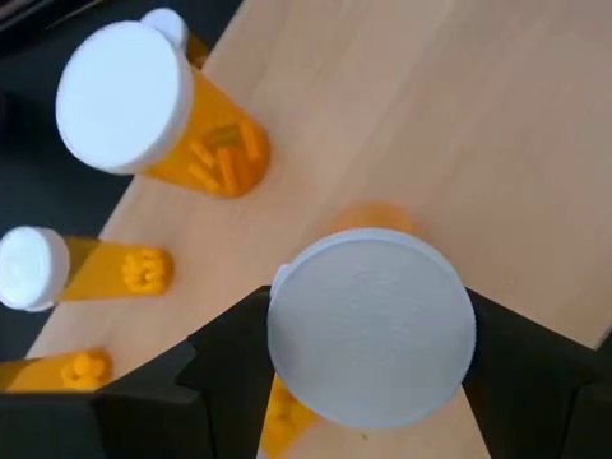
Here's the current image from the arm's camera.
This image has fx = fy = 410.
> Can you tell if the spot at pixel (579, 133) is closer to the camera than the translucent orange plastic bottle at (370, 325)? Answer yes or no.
no
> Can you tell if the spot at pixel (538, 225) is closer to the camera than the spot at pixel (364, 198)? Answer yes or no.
yes
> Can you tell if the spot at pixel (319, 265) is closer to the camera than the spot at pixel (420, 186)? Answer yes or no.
yes
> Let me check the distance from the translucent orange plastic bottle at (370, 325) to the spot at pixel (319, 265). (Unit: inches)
approx. 0.7 inches
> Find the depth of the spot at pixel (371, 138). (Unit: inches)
approx. 6.3 inches
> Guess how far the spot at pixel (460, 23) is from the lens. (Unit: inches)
approx. 6.0 inches
